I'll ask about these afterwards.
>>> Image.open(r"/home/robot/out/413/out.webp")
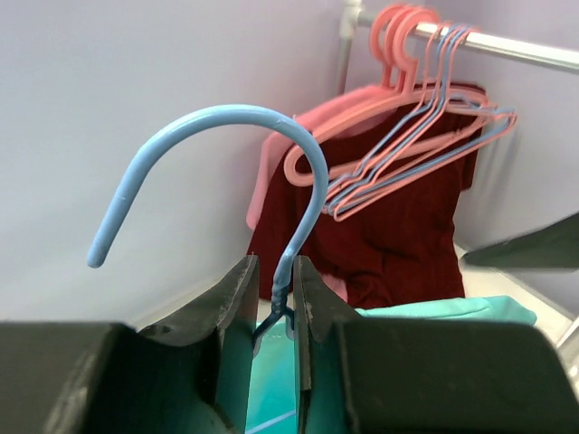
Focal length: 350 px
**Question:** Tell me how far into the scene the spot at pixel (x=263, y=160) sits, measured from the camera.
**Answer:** Around 55.6 cm

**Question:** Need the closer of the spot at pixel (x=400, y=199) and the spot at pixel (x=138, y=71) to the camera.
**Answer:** The spot at pixel (x=138, y=71)

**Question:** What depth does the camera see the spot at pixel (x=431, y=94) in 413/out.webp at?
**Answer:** Around 52.1 cm

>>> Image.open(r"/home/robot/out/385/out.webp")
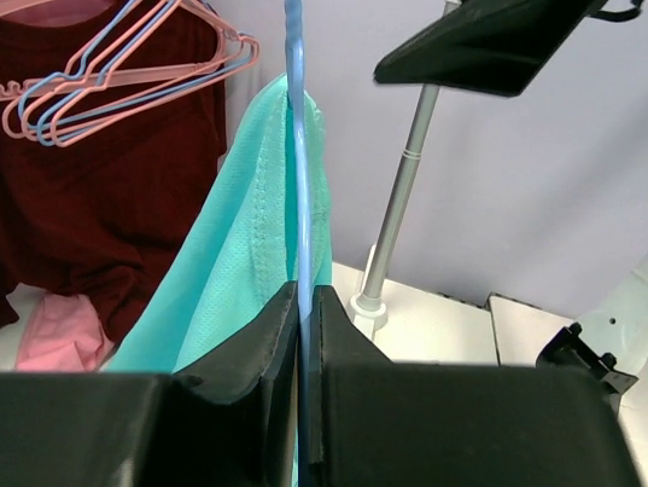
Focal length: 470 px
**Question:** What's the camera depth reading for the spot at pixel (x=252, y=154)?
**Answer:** Around 18.1 cm

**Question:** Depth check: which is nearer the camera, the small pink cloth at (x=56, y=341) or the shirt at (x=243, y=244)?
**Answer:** The shirt

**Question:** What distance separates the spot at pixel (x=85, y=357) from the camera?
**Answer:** Around 49.1 cm

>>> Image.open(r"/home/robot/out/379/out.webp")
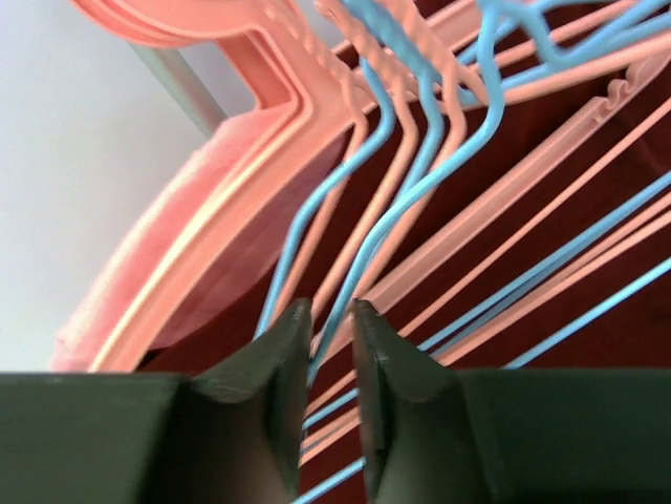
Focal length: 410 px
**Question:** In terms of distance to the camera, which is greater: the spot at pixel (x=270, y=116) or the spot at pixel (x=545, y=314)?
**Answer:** The spot at pixel (x=545, y=314)

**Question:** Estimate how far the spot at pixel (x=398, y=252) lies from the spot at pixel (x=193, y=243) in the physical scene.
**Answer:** Around 10.7 cm

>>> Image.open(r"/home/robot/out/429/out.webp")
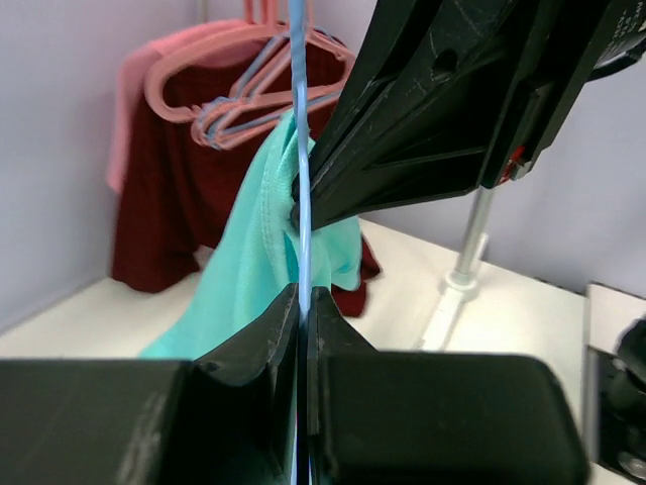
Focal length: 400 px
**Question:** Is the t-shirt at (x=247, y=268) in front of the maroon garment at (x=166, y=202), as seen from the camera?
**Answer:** Yep

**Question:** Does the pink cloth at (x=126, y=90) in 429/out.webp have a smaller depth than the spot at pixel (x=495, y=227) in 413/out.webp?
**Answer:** Yep

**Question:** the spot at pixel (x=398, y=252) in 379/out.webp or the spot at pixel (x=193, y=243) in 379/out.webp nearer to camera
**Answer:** The spot at pixel (x=193, y=243) in 379/out.webp

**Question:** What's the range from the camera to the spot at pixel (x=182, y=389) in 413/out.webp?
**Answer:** Around 5.5 cm

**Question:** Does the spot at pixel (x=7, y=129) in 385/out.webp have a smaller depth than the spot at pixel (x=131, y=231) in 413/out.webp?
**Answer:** Yep

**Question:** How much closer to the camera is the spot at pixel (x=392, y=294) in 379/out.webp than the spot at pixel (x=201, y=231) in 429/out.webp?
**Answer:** 39.7 cm

